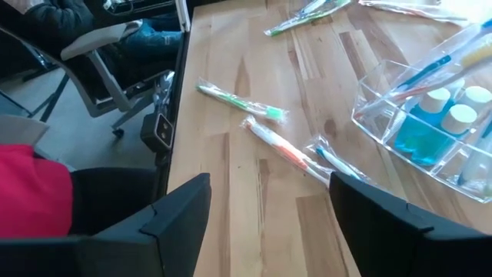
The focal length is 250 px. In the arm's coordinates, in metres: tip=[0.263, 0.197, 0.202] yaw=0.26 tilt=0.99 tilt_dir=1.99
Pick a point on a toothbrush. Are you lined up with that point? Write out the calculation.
Toothbrush: at (477, 58)
Where the gripper would land if it went straight down: (305, 259)
Gap right in the image ≈ 0.165 m
Gap up in the image ≈ 0.124 m
Image right, in the arm's axes = (cos(yaw), sin(yaw)) = (cos(0.26), sin(0.26)) = (0.966, 0.257)
Image up, in the arm's axes = (-sin(yaw), cos(yaw)) = (-0.257, 0.966)
Move = gap right × image right + gap up × image up = 0.165 × (0.966, 0.257) + 0.124 × (-0.257, 0.966) = (0.128, 0.162) m
New position = tip + move = (0.263, 0.197) + (0.128, 0.162) = (0.391, 0.359) m
Length of the move = √(0.128² + 0.162²) = 0.206 m
Lined up (within 0.02 m)? 0.206 ≥ 0.02, so no
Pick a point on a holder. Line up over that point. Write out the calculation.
Holder: at (380, 124)
Where the gripper would land if it went straight down: (305, 259)
Gap right in the image ≈ 0.125 m
Gap up in the image ≈ 0.170 m
Image right, in the arm's axes = (cos(yaw), sin(yaw)) = (cos(0.26), sin(0.26)) = (0.966, 0.257)
Image up, in the arm's axes = (-sin(yaw), cos(yaw)) = (-0.257, 0.966)
Move = gap right × image right + gap up × image up = 0.125 × (0.966, 0.257) + 0.170 × (-0.257, 0.966) = (0.077, 0.196) m
New position = tip + move = (0.263, 0.197) + (0.077, 0.196) = (0.340, 0.393) m
Length of the move = √(0.077² + 0.196²) = 0.211 m
Lined up before moving (within 0.02 m)? 0.211 ≥ 0.02, so no
